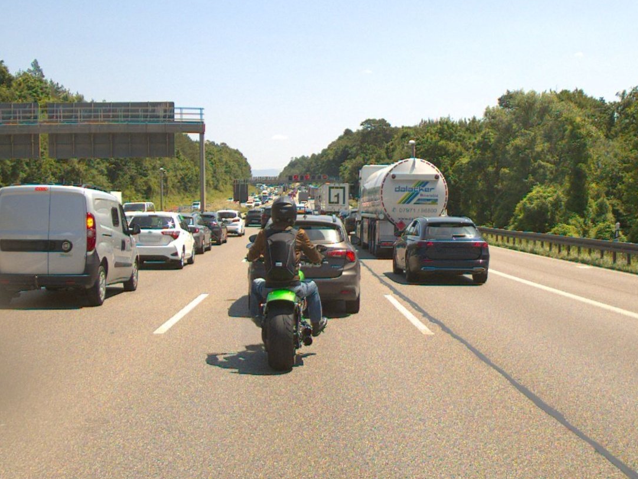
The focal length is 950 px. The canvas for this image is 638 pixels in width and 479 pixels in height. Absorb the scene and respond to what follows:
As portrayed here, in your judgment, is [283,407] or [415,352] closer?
[283,407]

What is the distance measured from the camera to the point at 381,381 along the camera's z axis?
8853mm

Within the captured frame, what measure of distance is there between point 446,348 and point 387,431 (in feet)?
14.2

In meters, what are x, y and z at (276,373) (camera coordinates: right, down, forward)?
(-0.41, 1.22, 9.16)

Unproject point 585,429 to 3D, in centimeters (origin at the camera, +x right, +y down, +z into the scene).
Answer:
(192, 130, 689)

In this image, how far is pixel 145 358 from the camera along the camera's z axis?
1013 centimetres

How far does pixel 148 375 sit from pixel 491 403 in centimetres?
324

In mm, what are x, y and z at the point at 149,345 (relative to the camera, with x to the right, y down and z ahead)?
(-1962, 1162, 11108)

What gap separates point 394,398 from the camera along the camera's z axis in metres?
8.00

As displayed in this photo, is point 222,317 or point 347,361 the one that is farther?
point 222,317

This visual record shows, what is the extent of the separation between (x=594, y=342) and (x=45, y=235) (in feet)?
27.9

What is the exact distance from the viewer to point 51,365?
9680mm

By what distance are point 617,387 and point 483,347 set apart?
109 inches

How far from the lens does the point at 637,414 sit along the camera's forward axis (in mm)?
7448

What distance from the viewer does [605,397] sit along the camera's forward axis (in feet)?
26.8

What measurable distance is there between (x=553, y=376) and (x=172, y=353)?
13.6ft

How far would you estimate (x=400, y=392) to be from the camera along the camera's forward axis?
8.25m

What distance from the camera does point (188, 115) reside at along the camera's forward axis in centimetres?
7222

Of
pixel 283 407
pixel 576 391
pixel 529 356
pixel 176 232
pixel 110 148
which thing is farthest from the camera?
pixel 110 148

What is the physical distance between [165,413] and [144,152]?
220 feet

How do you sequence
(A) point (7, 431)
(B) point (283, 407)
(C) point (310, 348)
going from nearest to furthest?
1. (A) point (7, 431)
2. (B) point (283, 407)
3. (C) point (310, 348)

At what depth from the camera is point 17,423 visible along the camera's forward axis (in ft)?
22.8

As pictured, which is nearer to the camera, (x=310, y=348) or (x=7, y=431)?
(x=7, y=431)
